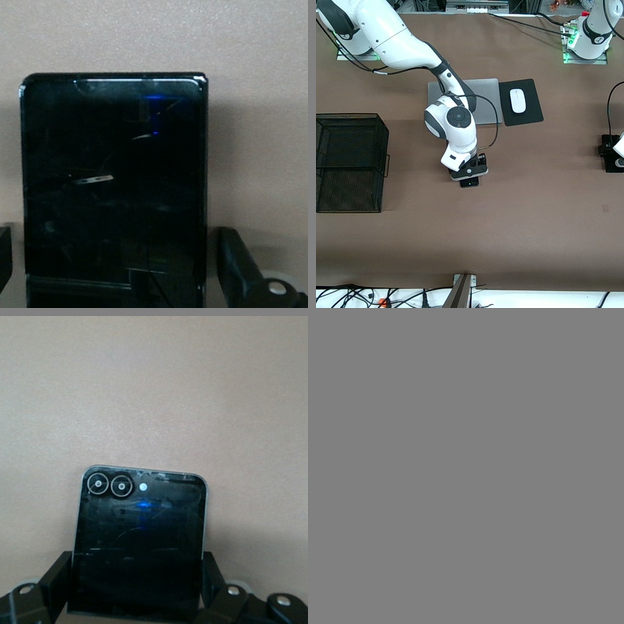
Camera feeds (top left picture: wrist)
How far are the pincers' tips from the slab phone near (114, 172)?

About 50 mm.

